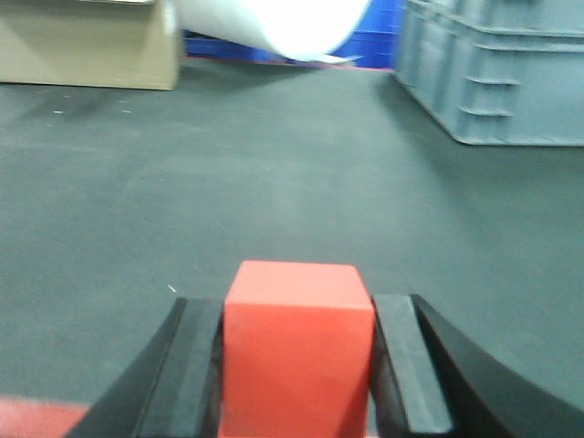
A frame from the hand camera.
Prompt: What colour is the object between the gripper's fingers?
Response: It is an orange-red colour.

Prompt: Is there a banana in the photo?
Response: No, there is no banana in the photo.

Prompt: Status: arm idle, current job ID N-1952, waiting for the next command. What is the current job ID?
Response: The current job ID is N-1952.

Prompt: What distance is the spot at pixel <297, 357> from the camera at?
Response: Somewhere near 9.4 centimeters.

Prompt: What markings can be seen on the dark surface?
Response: Small pale specks

